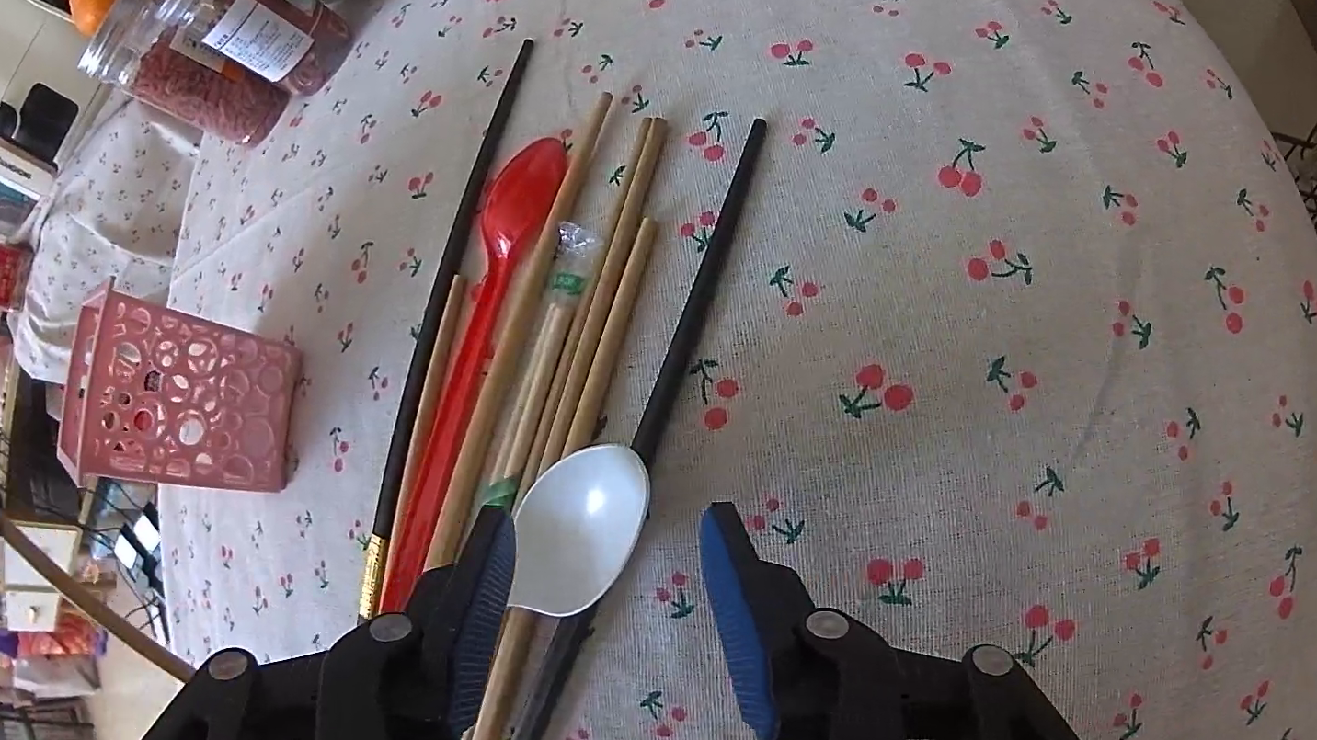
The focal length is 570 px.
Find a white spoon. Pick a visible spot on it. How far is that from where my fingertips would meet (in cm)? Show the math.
Where the fingertips would meet: at (615, 531), depth ≈ 12.9 cm
White spoon: at (578, 523), depth ≈ 13.9 cm
Forward = object depth − fingertip depth = 13.9 − 12.9 = 1.0 cm
Right of the fingertips ≈ -0.9 cm
Down from the fingertips ≈ 0.1 cm
Distance = √(forward² + right² + down²) = √(1.0² + (-0.9)² + 0.1²) = 1.3 cm
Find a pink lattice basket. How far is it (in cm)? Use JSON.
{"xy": [170, 398], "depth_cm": 17.1}
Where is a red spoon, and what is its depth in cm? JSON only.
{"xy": [517, 203], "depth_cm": 17.8}
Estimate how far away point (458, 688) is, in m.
0.070
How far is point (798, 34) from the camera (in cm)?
15.0
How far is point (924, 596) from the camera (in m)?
0.109
